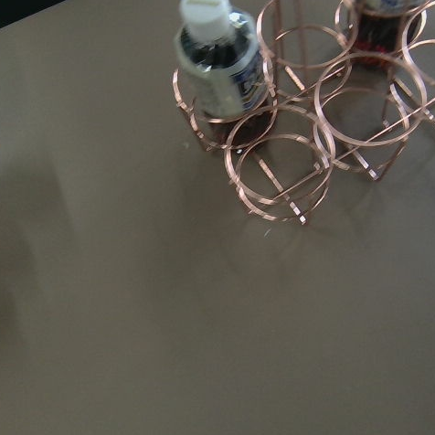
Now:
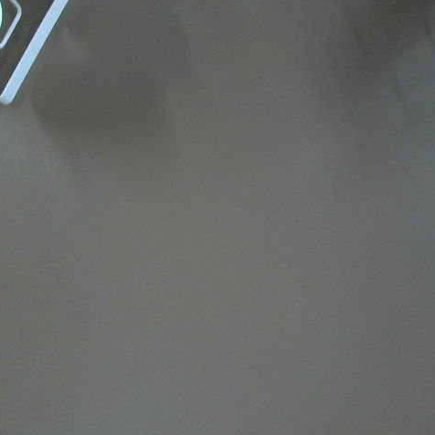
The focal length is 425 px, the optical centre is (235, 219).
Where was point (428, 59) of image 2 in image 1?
[220, 265]
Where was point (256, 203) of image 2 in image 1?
[86, 399]
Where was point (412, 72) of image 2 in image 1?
[208, 277]
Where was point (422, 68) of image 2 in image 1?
[215, 273]
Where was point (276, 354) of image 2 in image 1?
out of view
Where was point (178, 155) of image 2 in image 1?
[26, 360]
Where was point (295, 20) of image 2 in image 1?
[117, 239]
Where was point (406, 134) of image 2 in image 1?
[203, 332]
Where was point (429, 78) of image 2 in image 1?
[221, 281]
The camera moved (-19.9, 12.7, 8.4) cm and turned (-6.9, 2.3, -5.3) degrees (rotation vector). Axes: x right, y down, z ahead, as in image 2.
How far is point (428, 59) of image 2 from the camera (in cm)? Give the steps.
In image 1: (220, 265)
Lens distortion: small
Corrected for the turn = (220, 265) rotated by (6.9, -2.3, 5.3) degrees = (201, 211)
Parallax in x = 201 - 428 = -227 px
Pixels from centre = 201 - 235 = -34 px
Depth = (focal length · move right - pixels from centre · move ahead) / parallax = (425 · (-19.9) - (-34) · 8.4) / (-227) = (-8457.5 - (-285.6)) / (-227) = -8171.9 / (-227) = 36.0 cm
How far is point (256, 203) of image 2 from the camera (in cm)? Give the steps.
In image 1: (86, 399)
Lens distortion: small
Corrected for the turn = (86, 399) rotated by (6.9, -2.3, 5.3) degrees = (60, 329)
Parallax in x = 60 - 256 = -196 px
Pixels from centre = 60 - 235 = -175 px
Depth = (focal length · move right - pixels from centre · move ahead) / parallax = (425 · (-19.9) - (-175) · 8.4) / (-196) = (-8457.5 - (-1470)) / (-196) = -6987.5 / (-196) = 35.7 cm
